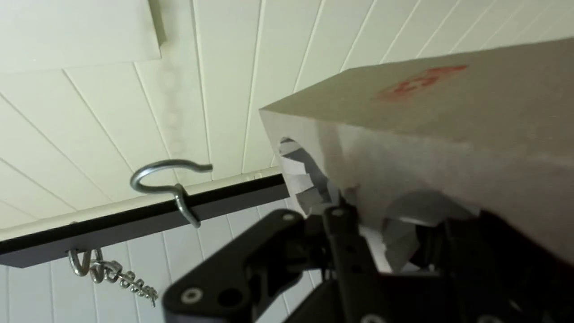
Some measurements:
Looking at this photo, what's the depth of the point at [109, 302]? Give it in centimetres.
I'd estimate 74.9 centimetres.
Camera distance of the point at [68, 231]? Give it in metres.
0.244 metres.
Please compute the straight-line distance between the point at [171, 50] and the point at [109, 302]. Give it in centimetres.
Looks like 61.8 centimetres.
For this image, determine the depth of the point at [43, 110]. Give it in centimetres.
I'd say 46.2 centimetres.
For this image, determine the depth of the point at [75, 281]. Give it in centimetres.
Roughly 75.6 centimetres.
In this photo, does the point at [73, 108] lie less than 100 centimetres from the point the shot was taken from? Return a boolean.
True
